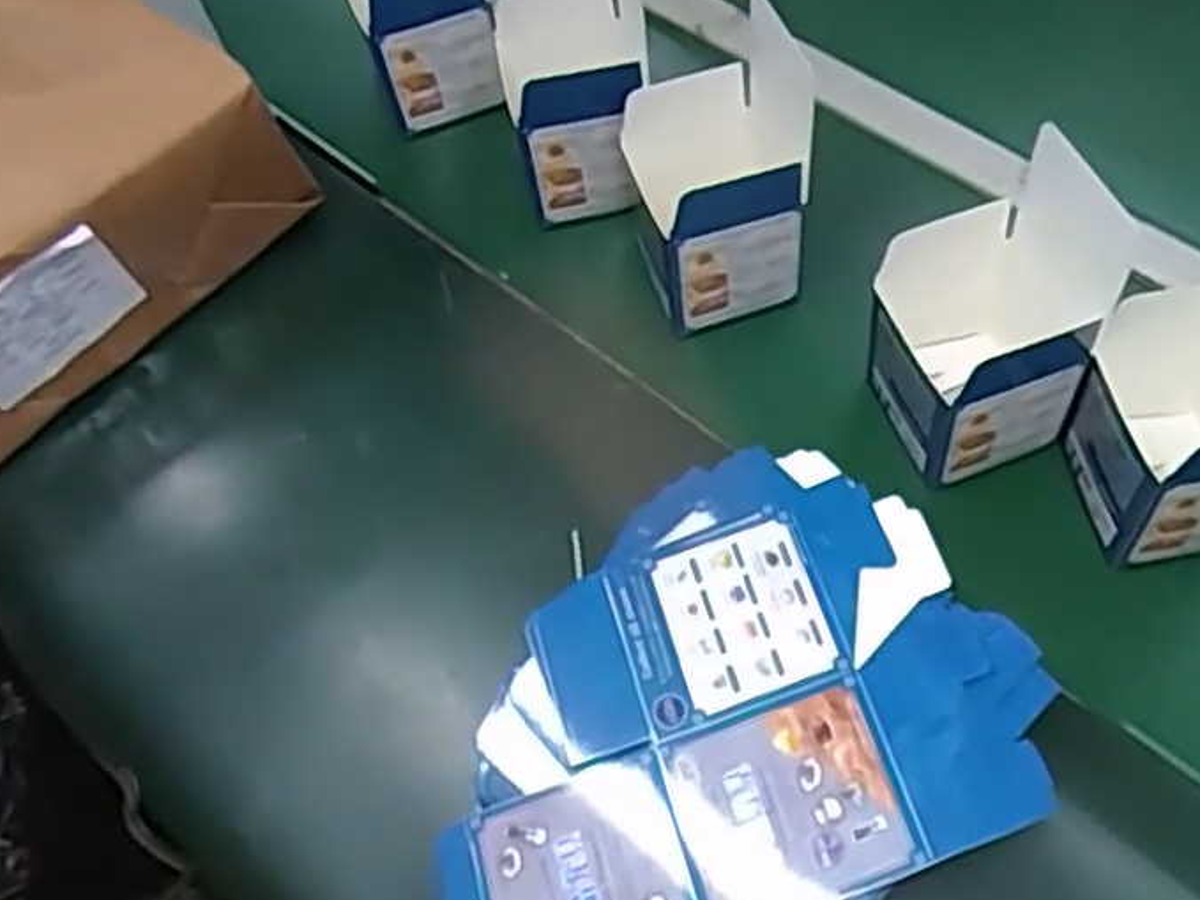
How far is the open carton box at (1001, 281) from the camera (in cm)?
60.5
